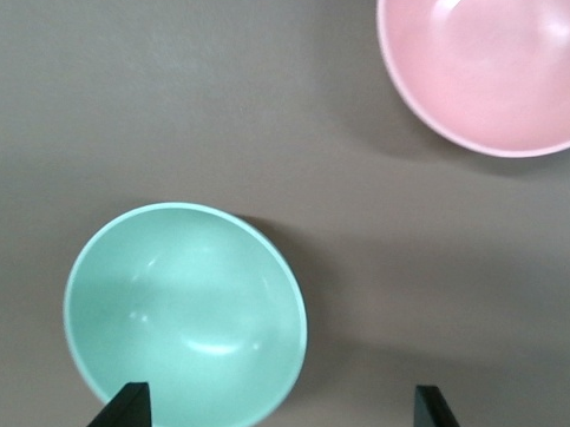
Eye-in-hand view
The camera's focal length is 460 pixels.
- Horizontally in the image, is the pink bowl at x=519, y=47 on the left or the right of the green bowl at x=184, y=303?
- right
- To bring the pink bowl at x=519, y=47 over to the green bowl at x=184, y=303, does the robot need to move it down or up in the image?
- down
